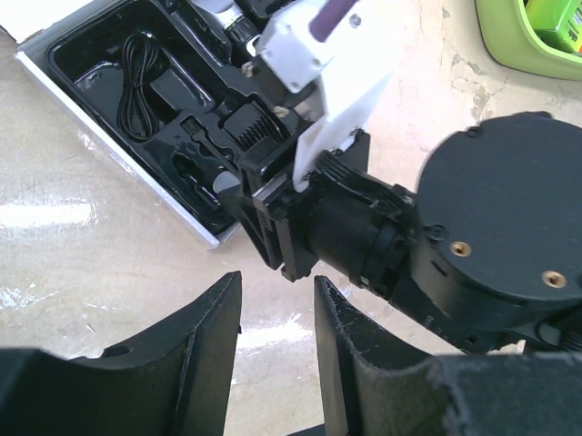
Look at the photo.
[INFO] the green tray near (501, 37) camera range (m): 0.509
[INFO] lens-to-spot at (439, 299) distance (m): 0.124
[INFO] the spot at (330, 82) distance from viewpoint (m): 0.130
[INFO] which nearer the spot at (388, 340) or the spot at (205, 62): spot at (388, 340)
